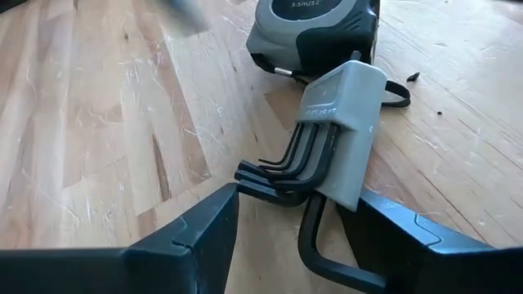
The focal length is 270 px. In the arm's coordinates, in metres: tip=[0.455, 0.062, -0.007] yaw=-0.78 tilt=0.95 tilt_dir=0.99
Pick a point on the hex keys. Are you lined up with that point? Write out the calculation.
Hex keys: pixel (328, 155)
Spot straight below the gripper: (291, 192)
Error right in the picture ≈ 0.017 m
Error up in the picture ≈ 0.003 m
Picture right, in the arm's axes = (cos(yaw), sin(yaw)) = (cos(-0.78), sin(-0.78)) = (0.711, -0.703)
Picture up, in the arm's axes = (-sin(yaw), cos(yaw)) = (0.703, 0.711)
Move = error right × picture right + error up × picture up = 0.017 × (0.711, -0.703) + 0.003 × (0.703, 0.711) = (0.014, -0.010) m
Target = tip + move = (0.455, 0.062) + (0.014, -0.010) = (0.469, 0.052) m
Length of the move = √(0.014² + (-0.010)²) = 0.017 m
Lined up (within 0.02 m)? 0.017 < 0.02, so yes
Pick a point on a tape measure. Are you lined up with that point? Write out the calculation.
Tape measure: pixel (315, 29)
Spot straight below the gripper: (291, 192)
Error right in the picture ≈ 0.019 m
Error up in the picture ≈ 0.058 m
Picture right, in the arm's axes = (cos(yaw), sin(yaw)) = (cos(-0.78), sin(-0.78)) = (0.711, -0.703)
Picture up, in the arm's axes = (-sin(yaw), cos(yaw)) = (0.703, 0.711)
Move = error right × picture right + error up × picture up = 0.019 × (0.711, -0.703) + 0.058 × (0.703, 0.711) = (0.054, 0.028) m
Target = tip + move = (0.455, 0.062) + (0.054, 0.028) = (0.509, 0.090) m
Length of the move = √(0.054² + 0.028²) = 0.061 m
Lined up (within 0.02 m)? 0.061 ≥ 0.02, so no
